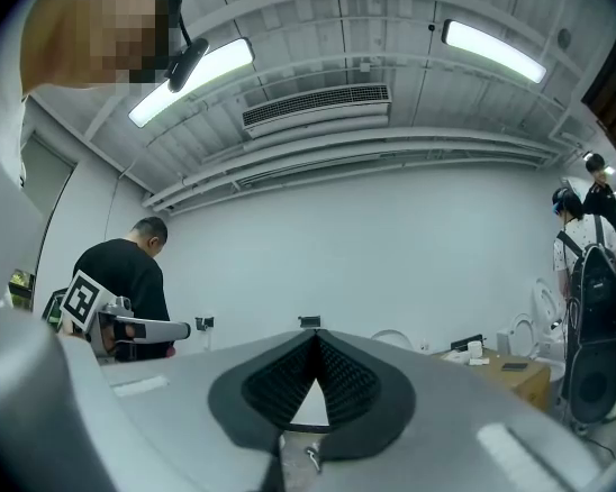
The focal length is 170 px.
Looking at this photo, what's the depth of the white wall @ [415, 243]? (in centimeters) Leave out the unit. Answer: 135.2
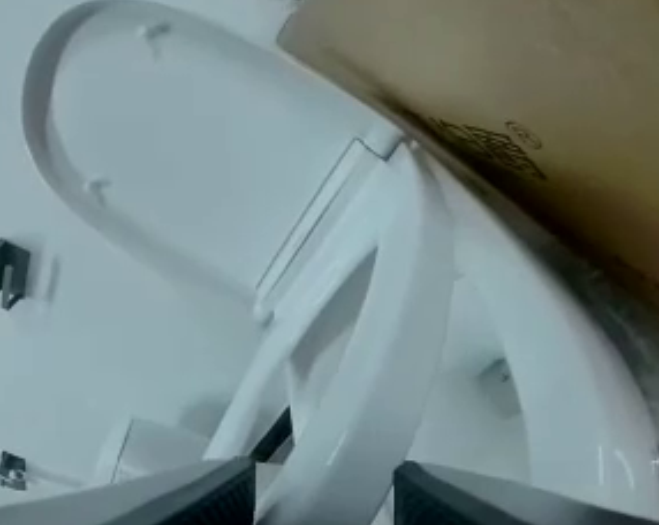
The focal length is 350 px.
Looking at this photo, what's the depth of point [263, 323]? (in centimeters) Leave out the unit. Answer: 57.6
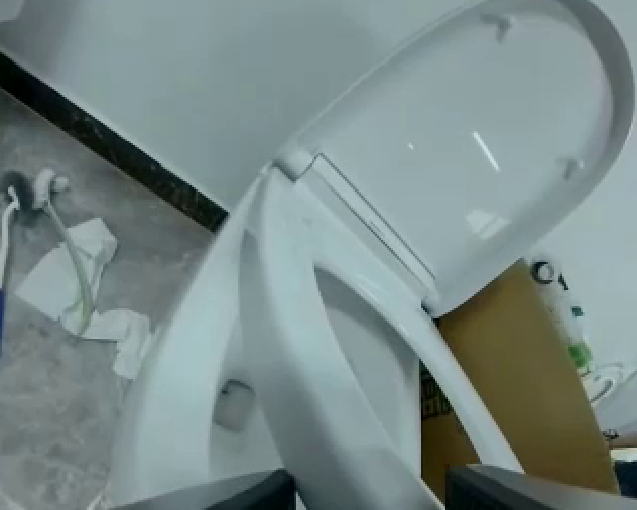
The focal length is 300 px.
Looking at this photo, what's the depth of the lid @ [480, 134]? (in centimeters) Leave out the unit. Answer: 42.2
